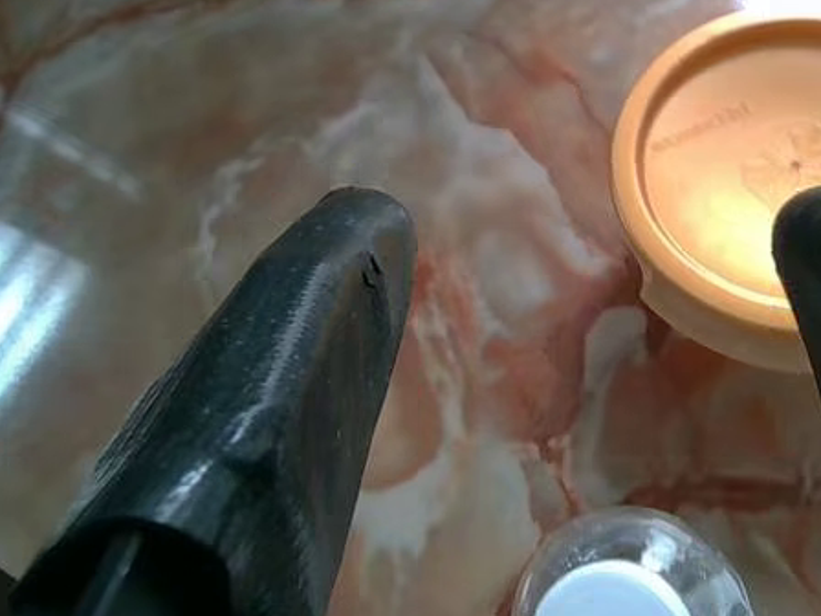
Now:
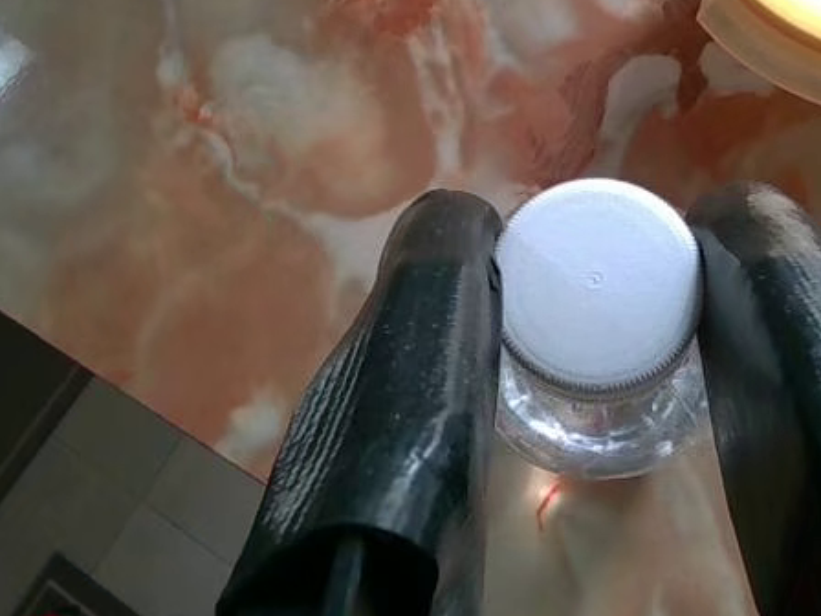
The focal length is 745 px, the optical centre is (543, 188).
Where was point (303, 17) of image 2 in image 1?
hidden
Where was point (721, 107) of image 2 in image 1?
[686, 347]
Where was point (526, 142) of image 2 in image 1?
[519, 400]
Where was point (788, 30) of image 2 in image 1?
[711, 311]
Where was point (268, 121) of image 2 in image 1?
hidden
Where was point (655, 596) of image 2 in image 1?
out of view
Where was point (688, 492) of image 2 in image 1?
out of view
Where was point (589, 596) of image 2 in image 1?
out of view
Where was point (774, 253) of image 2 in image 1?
on the gripper
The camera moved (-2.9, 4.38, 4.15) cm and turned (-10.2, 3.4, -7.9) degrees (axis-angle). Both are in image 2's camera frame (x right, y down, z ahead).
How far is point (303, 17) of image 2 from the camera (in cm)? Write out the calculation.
Same point in image 1: hidden, so can't triangulate
Depth by eye ≈ 28.3 cm
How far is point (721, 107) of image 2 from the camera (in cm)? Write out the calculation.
Same point in image 1: (686, 347)
Lens distortion: small
Without the rotation = (686, 347) rotated by (10.2, -3.4, 7.9) degrees = (624, 226)
Parallax in y = 226 − 107 = 119 px
Pixels from centre = 226 − 188 = 38 px
Depth = (focal length × move down − pixels from centre × move ahead) / parallax = (745 × 4.38 − 38 × 4.15) / 119 = (3263.1 − 157.7) / 119 = 3105.4 / 119 = 26.1 cm
